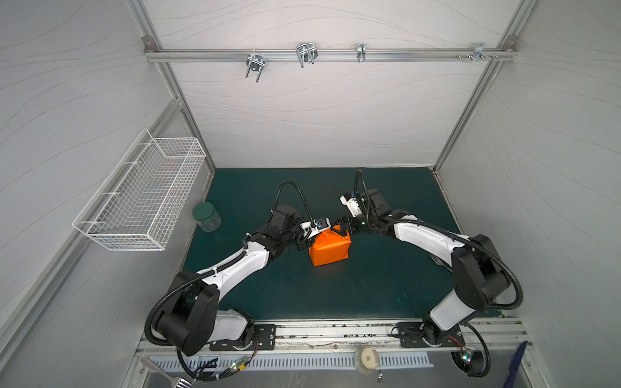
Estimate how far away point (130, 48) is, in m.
0.73
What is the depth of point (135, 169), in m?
0.70
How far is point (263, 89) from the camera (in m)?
0.93
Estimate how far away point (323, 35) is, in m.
0.81
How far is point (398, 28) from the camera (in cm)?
78.7
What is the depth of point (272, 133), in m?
1.10
